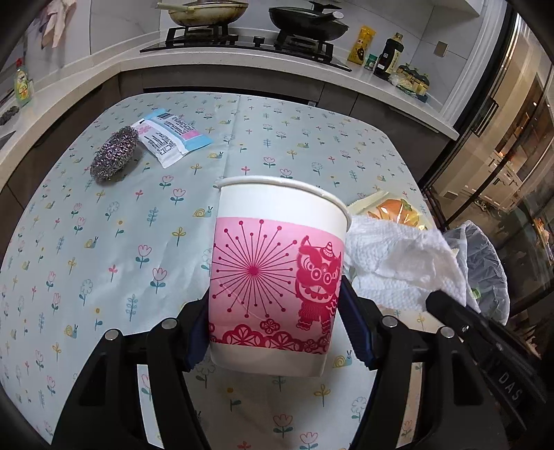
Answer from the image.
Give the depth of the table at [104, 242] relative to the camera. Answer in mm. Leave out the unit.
167
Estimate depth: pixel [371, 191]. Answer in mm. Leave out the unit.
285
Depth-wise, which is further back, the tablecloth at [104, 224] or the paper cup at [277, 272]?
tablecloth
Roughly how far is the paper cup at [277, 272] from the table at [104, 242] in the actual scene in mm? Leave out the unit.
199
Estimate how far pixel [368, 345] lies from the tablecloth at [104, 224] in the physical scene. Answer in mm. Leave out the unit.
255
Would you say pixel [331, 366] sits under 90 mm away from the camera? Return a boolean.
False
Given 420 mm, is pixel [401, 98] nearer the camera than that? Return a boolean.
False
